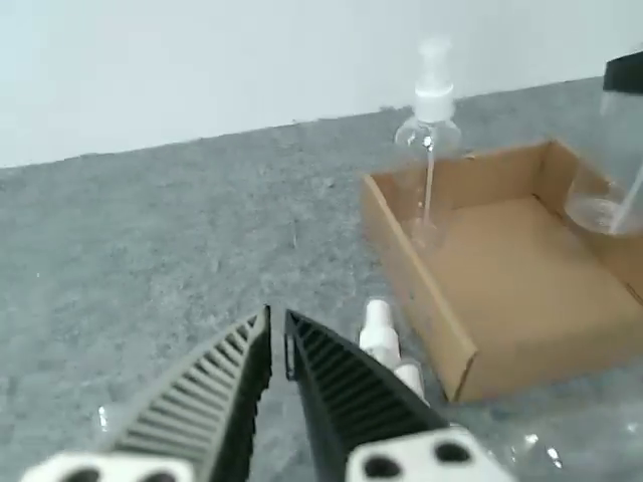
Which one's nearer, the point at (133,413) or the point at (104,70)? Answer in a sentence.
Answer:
Looking at the point at (133,413) and the point at (104,70), the camera sits closer to the point at (133,413).
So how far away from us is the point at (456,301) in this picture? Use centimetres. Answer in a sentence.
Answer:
The depth of the point at (456,301) is 34.9 centimetres.
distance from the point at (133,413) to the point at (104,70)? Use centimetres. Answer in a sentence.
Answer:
The direct distance between the point at (133,413) and the point at (104,70) works out to 51.2 centimetres.
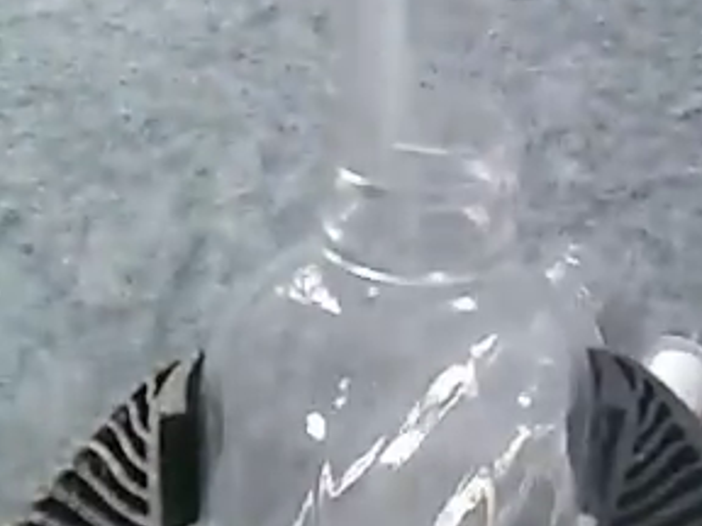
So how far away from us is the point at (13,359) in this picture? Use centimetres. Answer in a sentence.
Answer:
The depth of the point at (13,359) is 30.2 centimetres.
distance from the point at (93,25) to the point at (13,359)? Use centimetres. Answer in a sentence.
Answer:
The direct distance between the point at (93,25) and the point at (13,359) works out to 13.3 centimetres.
